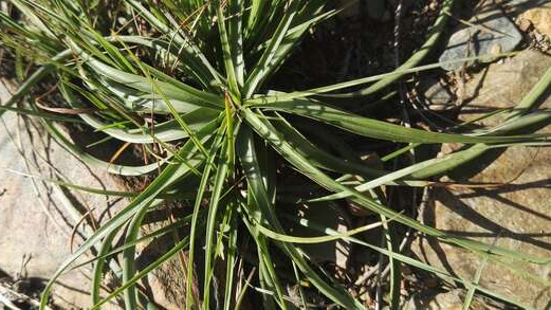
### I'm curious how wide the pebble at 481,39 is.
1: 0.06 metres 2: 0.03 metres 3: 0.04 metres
2

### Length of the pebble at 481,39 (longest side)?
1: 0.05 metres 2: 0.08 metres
1

